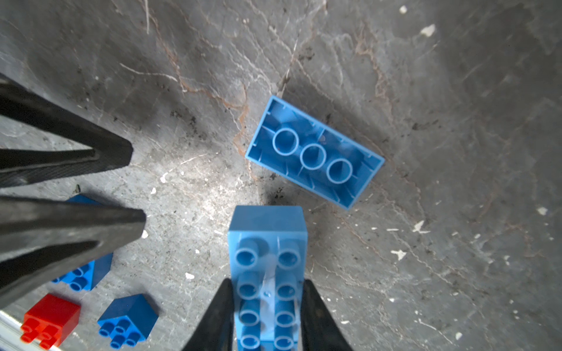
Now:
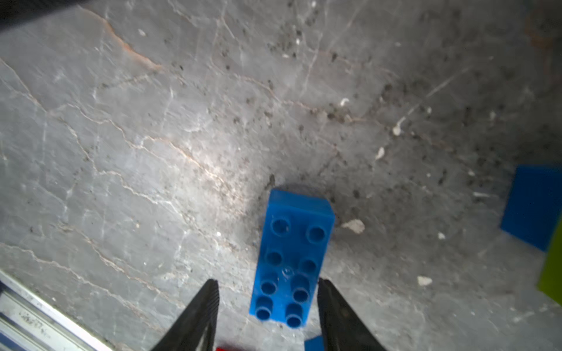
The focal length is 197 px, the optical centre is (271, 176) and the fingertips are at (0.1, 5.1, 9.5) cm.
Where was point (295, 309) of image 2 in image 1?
[77, 280]
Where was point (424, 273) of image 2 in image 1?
[189, 271]
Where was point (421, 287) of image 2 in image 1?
[188, 279]
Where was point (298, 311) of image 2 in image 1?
[80, 281]
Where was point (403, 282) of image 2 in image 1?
[175, 273]
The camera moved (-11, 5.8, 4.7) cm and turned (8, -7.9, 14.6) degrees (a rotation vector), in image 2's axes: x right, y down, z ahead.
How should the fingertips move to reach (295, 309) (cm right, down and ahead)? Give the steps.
Match in image 1: (77, 280)
Lens distortion: small
With the camera's turn undone = (77, 280) rotated by (-8, 7.9, -14.6) degrees = (142, 347)
Disparity in x = 142 - 295 = -153 px
Pixels from centre = 142 - 271 = -129 px
Depth = (focal length · move right - pixels from centre · move ahead) / disparity = (197 · (-11) - (-129) · 4.7) / (-153) = (-2167 - (-606.3)) / (-153) = -1560.7 / (-153) = 10.2 cm
Right of the camera ≈ 1.3 cm
Down from the camera ≈ 6.5 cm
From the fingertips = (right, down, depth) - fingertips = (1.3, 6.5, 10.2) - (0.1, 5.1, 9.5) = (1.2, 1.4, 0.7) cm
Between the fingers? maybe
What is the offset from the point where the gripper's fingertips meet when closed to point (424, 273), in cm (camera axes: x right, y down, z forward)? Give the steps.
Match in image 1: (189, 271)
Lens distortion: small
With the camera's turn undone = (189, 271) rotated by (-8, 7.9, -14.6) degrees = (244, 318)
Disparity in x = 244 - 424 = -180 px
Pixels from centre = 244 - 271 = -27 px
Depth = (focal length · move right - pixels from centre · move ahead) / disparity = (197 · (-11) - (-27) · 4.7) / (-180) = (-2167 - (-126.9)) / (-180) = -2040.1 / (-180) = 11.3 cm
Right of the camera ≈ 8.9 cm
Down from the camera ≈ 5.2 cm
From the fingertips = (right, down, depth) - fingertips = (8.9, 5.2, 11.3) - (0.1, 5.1, 9.5) = (8.8, 0.1, 1.8) cm
Between the fingers? no
